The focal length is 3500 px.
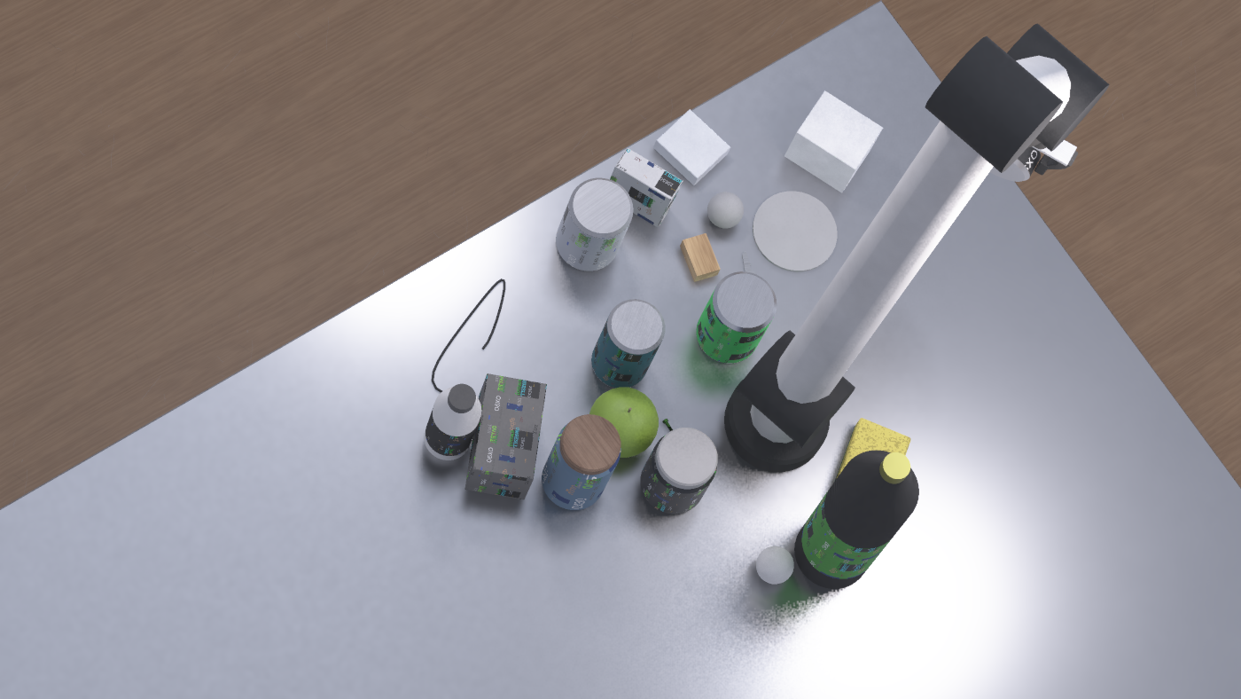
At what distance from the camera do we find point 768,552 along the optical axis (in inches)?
154.73

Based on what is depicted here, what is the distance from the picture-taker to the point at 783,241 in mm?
4103

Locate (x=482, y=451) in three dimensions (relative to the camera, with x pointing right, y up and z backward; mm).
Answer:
(-153, -114, -3877)

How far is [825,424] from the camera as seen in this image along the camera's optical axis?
3948 millimetres

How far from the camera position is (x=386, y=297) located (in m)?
4.001

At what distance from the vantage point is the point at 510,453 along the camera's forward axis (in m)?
3.881

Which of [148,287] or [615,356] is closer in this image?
[615,356]

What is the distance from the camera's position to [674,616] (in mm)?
3924

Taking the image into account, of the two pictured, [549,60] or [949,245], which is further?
[549,60]

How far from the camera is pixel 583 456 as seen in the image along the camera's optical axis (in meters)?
3.827

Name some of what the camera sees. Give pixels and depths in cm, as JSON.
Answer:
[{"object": "box", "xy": [506, 436], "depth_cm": 388.8}, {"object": "can", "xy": [594, 223], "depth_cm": 395.5}]

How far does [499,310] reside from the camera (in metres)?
4.015

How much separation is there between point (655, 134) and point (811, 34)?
973 millimetres

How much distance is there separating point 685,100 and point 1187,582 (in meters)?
1.260

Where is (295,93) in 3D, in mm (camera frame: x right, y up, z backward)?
(-454, 357, -4885)

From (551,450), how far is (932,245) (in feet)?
1.844

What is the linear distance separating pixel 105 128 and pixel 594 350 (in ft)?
3.654

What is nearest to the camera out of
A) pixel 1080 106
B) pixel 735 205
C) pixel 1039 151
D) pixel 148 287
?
pixel 1080 106
